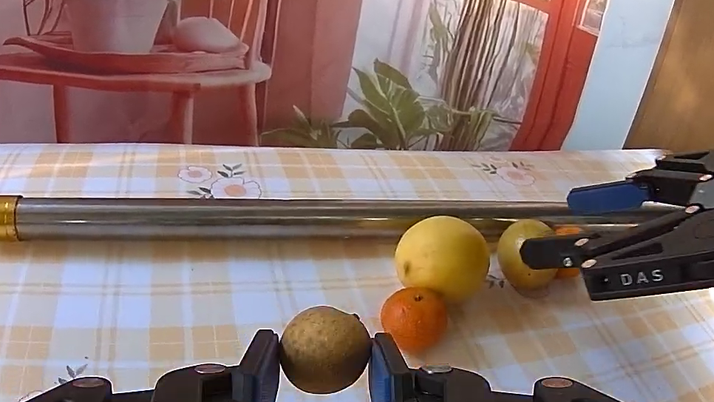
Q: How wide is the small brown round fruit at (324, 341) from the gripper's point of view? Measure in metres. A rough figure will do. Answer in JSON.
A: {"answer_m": 0.02}
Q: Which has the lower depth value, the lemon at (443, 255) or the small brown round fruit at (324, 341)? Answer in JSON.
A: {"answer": "small brown round fruit"}
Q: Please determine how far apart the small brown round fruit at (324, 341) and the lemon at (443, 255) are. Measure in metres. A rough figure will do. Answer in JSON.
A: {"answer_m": 0.20}
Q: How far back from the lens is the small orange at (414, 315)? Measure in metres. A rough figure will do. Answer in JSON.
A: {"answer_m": 0.30}
